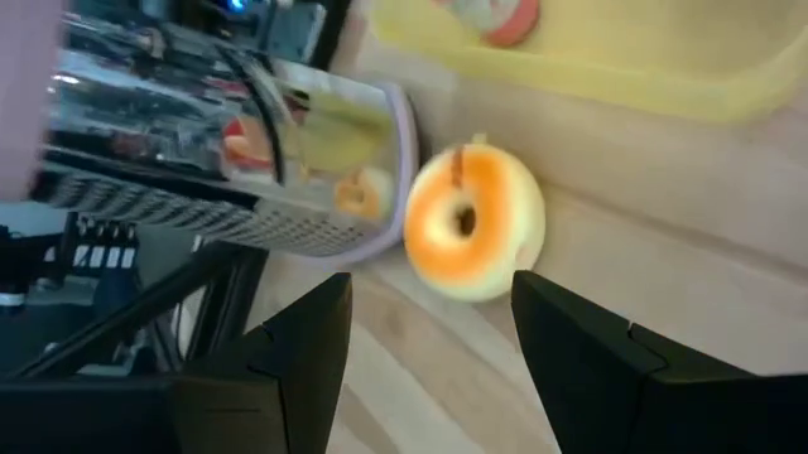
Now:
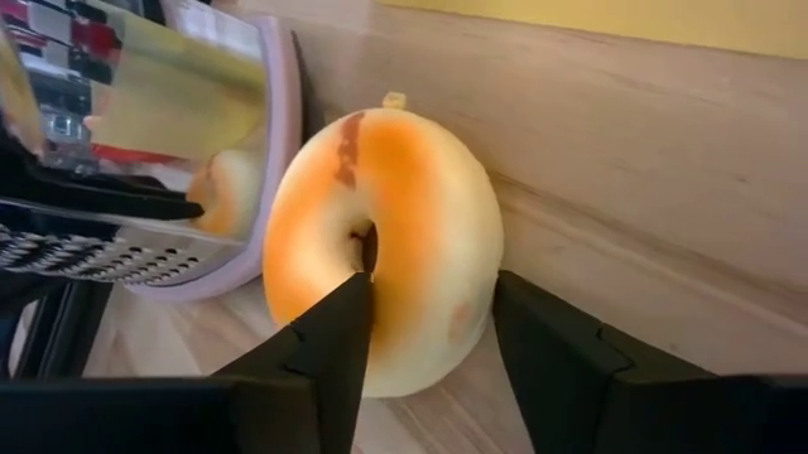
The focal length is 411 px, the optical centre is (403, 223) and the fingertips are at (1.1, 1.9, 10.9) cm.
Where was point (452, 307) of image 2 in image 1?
[521, 248]
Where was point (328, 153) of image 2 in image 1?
[445, 170]
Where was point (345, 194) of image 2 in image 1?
[455, 193]
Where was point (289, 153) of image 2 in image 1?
[414, 168]
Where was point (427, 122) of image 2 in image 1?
[501, 152]
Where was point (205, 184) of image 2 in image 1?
[352, 188]
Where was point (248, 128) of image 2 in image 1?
[369, 150]
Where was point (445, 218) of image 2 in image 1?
[515, 203]
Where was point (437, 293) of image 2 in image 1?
[513, 241]
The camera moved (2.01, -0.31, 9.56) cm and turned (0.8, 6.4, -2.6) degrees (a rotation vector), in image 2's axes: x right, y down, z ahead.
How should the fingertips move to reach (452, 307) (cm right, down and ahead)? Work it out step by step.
Match in image 1: (521, 248)
Lens distortion: small
Without the rotation = (521, 248) rotated by (-0.8, -6.4, 2.6) degrees = (471, 257)
Parallax in y = 257 - 307 = -50 px
Pixels from centre = 257 - 223 = 34 px
Depth = (focal length · move down - pixels from centre · move ahead) / parallax = (411 · (-0.31) - 34 · 9.56) / (-50) = (-127.41 - 325.04) / (-50) = -452.45 / (-50) = 9.0 cm
Right of the camera = (x - centre x) · depth / focal length = (452 - 403) · 9.0 / 411 = 1.1 cm
Down from the camera = (y - centre y) · depth / focal length = (307 - 223) · 9.0 / 411 = 1.8 cm
Offset = (right, down, depth) - fingertips = (1.1, 1.8, 9.0) - (1.1, 1.9, 10.9) = (0.0, -0.1, -1.9) cm
Between the fingers? yes
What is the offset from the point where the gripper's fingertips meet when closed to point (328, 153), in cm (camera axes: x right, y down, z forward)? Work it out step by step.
Match in image 1: (445, 170)
Lens distortion: small
Without the rotation = (445, 170) rotated by (-0.8, -6.4, 2.6) degrees = (401, 177)
Parallax in x = 401 - 328 = 73 px
Pixels from centre = 401 - 403 = -2 px
Depth = (focal length · move right - pixels from centre · move ahead) / parallax = (411 · 2.01 - (-2) · 9.56) / 73 = (826.11 - (-19.12)) / 73 = 845.23 / 73 = 11.6 cm
Right of the camera = (x - centre x) · depth / focal length = (328 - 403) · 11.6 / 411 = -2.1 cm
Down from the camera = (y - centre y) · depth / focal length = (153 - 223) · 11.6 / 411 = -2.0 cm
Offset = (right, down, depth) - fingertips = (-2.1, -2.0, 11.6) - (1.1, 1.9, 10.9) = (-3.2, -3.9, 0.7) cm
Between the fingers? no
